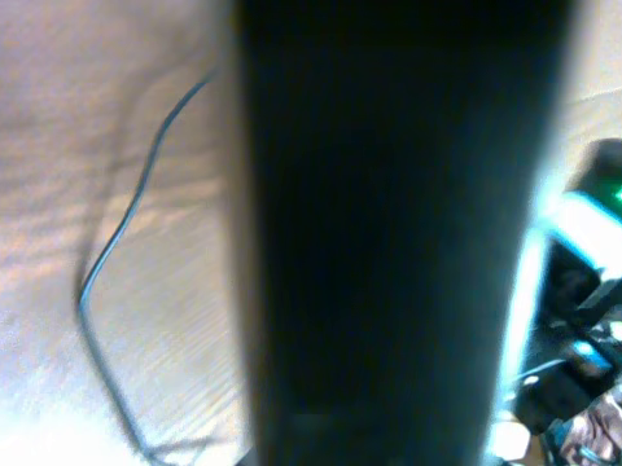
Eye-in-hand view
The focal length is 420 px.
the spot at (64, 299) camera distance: 29.8 cm
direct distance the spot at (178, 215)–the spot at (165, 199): 1.7 cm
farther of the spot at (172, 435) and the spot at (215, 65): The spot at (215, 65)
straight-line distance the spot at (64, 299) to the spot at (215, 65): 25.4 cm
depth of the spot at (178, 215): 37.1 cm
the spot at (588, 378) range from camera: 22.2 cm
